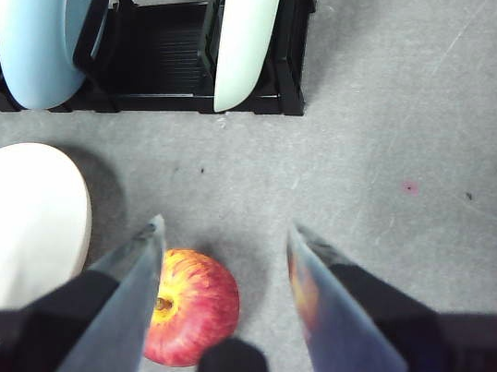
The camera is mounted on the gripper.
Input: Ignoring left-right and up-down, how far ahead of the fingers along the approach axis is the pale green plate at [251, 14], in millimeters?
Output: approximately 113 millimeters
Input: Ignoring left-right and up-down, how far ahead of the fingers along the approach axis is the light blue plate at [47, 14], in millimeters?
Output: approximately 174 millimeters
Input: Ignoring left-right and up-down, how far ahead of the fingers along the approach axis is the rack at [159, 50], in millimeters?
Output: approximately 305 millimeters
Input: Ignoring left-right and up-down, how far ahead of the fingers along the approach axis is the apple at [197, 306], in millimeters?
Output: approximately 78 millimeters
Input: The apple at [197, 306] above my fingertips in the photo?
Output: no
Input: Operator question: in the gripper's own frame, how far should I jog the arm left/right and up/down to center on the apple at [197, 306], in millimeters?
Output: 17 millimeters to the left, 99 millimeters down
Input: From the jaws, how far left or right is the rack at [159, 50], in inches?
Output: 2.6 inches to the left
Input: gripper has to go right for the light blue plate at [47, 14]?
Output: no
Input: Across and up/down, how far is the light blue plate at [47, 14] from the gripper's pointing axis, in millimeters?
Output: 117 millimeters to the left, 57 millimeters up
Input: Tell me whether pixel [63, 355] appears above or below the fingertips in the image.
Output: below
